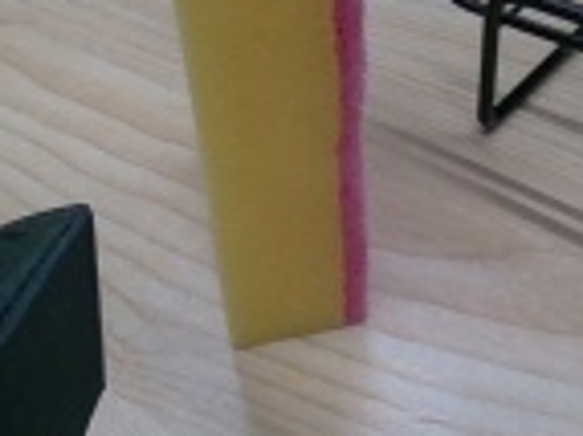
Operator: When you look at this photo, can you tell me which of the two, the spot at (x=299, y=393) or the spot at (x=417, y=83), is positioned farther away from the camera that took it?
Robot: The spot at (x=417, y=83).
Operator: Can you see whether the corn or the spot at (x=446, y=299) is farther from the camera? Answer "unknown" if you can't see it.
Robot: unknown
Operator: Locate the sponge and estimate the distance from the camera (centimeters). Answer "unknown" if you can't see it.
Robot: (x=262, y=34), 13.8 centimetres
